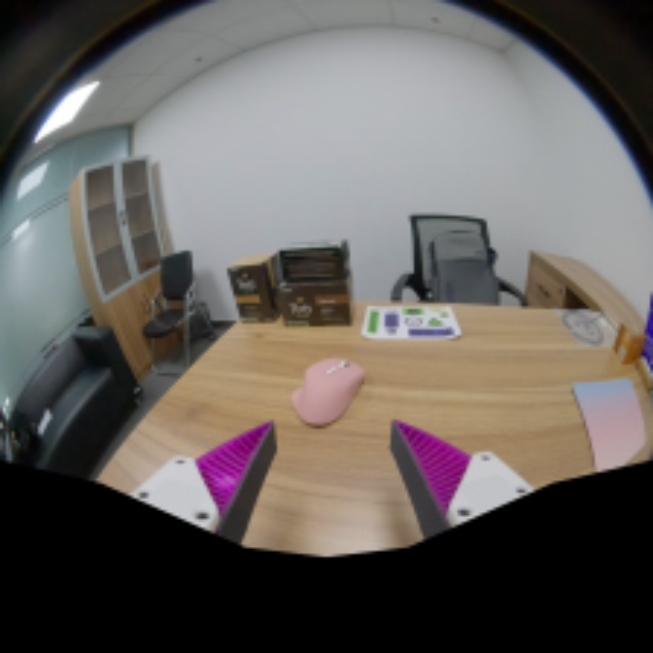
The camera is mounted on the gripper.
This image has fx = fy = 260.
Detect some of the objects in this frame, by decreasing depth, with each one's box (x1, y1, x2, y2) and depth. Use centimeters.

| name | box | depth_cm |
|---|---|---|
| black chair | [143, 251, 216, 376] | 177.4 |
| black chair | [391, 216, 525, 306] | 101.7 |
| brown cardboard box | [227, 254, 280, 324] | 54.7 |
| white sticker sheet | [361, 303, 461, 341] | 52.4 |
| brown cardboard box | [277, 277, 353, 326] | 52.0 |
| black box | [280, 239, 350, 283] | 49.5 |
| pink computer mouse | [292, 359, 364, 426] | 33.9 |

